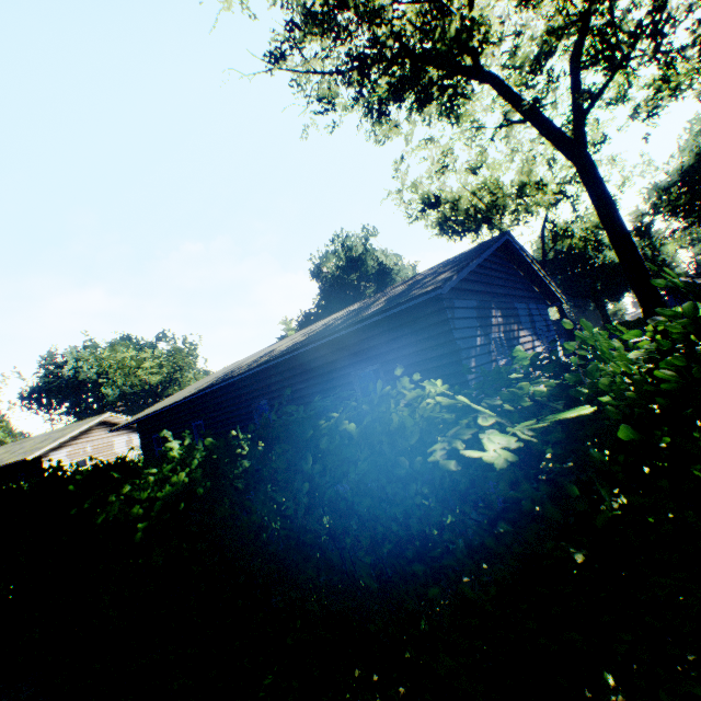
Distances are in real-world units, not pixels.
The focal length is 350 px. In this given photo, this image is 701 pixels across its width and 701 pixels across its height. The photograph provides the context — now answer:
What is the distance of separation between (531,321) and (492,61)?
1438 cm

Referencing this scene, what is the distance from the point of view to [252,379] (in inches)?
495

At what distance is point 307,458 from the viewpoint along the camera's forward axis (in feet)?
7.06

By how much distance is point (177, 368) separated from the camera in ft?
260

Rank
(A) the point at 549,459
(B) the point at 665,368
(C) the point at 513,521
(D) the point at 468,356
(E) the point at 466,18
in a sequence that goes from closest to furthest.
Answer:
(B) the point at 665,368
(C) the point at 513,521
(A) the point at 549,459
(D) the point at 468,356
(E) the point at 466,18

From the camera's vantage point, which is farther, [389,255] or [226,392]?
[389,255]

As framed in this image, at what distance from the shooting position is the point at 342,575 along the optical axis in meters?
2.57

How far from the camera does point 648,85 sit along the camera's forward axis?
12156 mm

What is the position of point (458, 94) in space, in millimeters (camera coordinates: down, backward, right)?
(-10860, -14883, 4581)

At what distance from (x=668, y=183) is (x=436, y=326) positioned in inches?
3921

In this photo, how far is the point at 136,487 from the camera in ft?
10.7

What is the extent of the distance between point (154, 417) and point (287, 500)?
18.3m

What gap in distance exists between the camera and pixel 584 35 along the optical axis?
13.0m

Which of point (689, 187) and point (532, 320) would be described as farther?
point (689, 187)

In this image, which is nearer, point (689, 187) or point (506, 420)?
point (506, 420)

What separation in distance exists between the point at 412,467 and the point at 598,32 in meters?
15.2

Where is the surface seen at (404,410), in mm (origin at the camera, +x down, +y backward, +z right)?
(369, -2166, 335)

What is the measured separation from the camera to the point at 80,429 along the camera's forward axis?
27516 millimetres

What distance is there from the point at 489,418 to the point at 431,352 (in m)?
6.29

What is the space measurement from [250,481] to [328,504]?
0.69 metres

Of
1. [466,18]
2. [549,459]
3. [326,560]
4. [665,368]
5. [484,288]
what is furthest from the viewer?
[466,18]

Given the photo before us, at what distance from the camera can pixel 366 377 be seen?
21.0 meters

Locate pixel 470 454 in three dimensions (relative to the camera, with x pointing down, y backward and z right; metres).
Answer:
(0.46, -1.56, 0.53)
